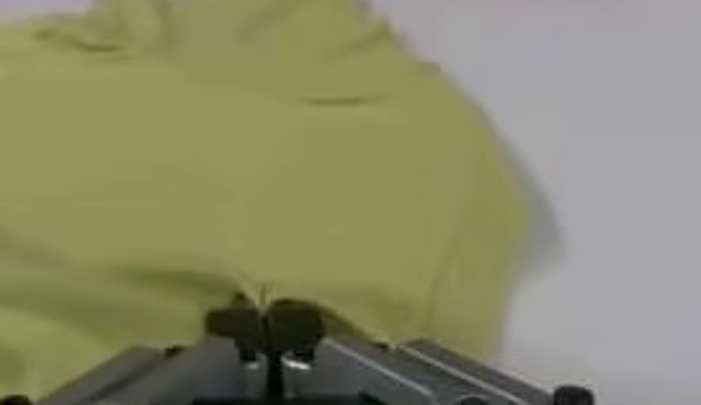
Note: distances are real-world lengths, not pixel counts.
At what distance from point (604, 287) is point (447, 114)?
0.111 metres

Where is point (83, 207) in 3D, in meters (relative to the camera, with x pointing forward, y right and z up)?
(0.343, -0.110, -0.002)

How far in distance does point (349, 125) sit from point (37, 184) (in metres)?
0.139

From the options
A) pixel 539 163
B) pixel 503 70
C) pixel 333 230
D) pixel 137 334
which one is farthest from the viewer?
pixel 503 70

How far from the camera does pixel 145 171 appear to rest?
0.362 meters

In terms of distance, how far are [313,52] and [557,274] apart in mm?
181

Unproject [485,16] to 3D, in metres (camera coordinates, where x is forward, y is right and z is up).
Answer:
(0.467, 0.072, 0.100)

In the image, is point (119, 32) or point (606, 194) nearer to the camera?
point (606, 194)

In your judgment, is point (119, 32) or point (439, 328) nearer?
point (439, 328)

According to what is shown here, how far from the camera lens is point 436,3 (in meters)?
0.479

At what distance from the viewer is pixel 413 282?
305 mm

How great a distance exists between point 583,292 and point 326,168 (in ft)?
0.373

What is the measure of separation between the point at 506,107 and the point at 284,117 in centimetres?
10.1

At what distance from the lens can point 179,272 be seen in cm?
30.6

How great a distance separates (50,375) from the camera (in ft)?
0.896

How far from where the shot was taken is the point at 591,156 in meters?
0.369

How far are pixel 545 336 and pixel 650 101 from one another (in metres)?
0.157

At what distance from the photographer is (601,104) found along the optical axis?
0.398 m

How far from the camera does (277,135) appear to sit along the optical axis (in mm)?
380

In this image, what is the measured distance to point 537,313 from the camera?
300 millimetres

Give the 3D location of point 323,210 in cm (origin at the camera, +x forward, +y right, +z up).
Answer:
(34.0, -1.2, -0.3)

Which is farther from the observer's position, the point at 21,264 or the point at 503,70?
the point at 503,70

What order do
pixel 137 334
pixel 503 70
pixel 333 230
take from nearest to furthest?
pixel 137 334 < pixel 333 230 < pixel 503 70
